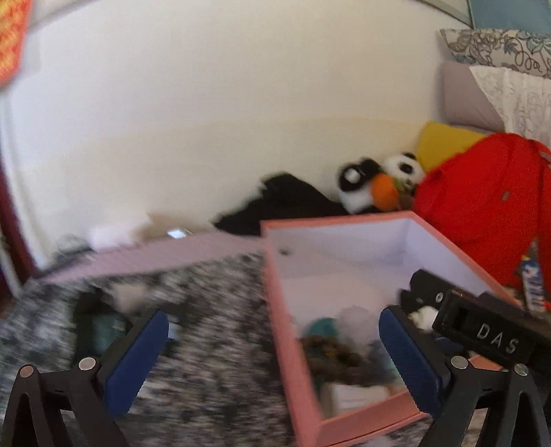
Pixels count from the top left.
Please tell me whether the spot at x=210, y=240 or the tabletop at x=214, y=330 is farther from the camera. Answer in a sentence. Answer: The spot at x=210, y=240 sits farther back.
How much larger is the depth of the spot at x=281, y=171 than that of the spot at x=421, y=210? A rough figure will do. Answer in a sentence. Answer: It's 26 cm farther away.
